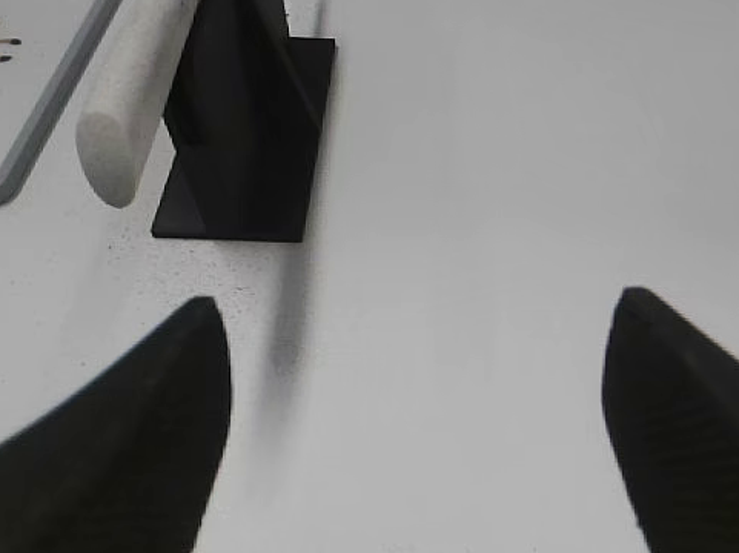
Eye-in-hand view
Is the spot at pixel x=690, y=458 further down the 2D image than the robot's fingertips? yes
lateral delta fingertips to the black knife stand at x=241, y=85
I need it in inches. left by 3.3in
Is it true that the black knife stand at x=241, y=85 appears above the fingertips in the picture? yes
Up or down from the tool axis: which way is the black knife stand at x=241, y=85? down
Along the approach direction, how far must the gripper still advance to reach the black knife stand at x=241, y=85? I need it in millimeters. approx. 263mm
